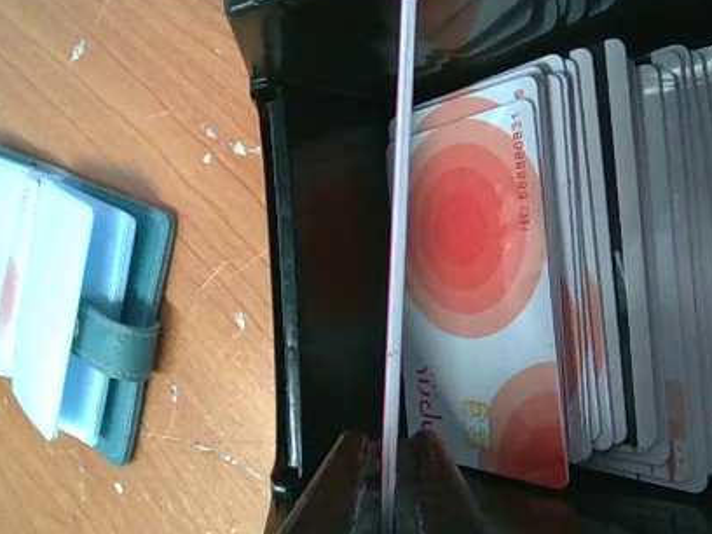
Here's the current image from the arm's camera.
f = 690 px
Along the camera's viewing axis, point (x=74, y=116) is 30.1 centimeters out.
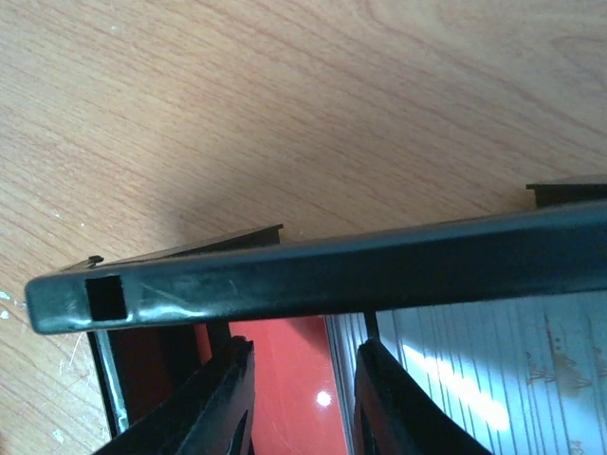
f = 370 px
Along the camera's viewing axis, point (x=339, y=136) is 12.4 centimeters out.
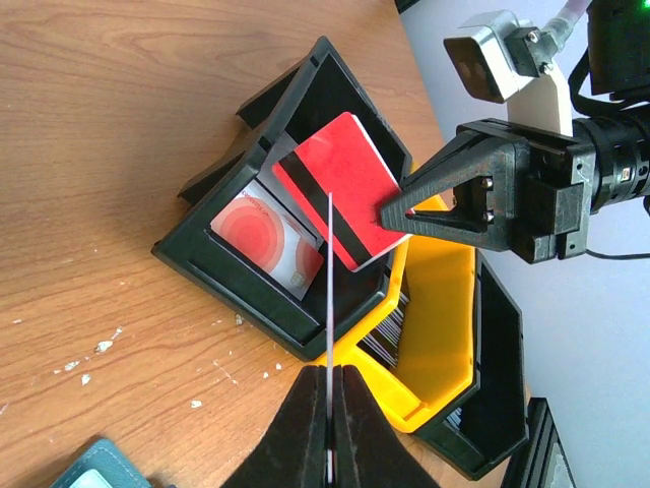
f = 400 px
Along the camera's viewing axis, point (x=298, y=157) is 22.3 centimeters out.
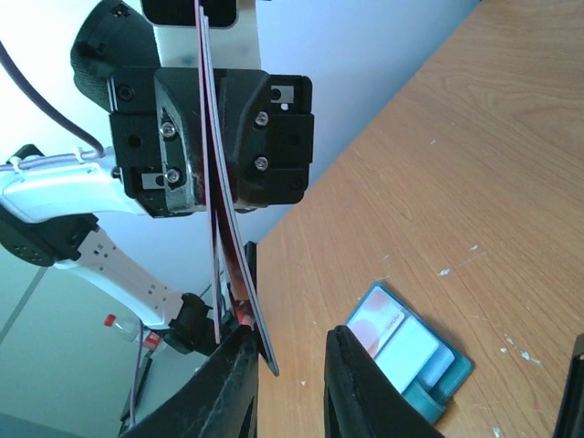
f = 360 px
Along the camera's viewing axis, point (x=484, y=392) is 27.4 centimeters out.
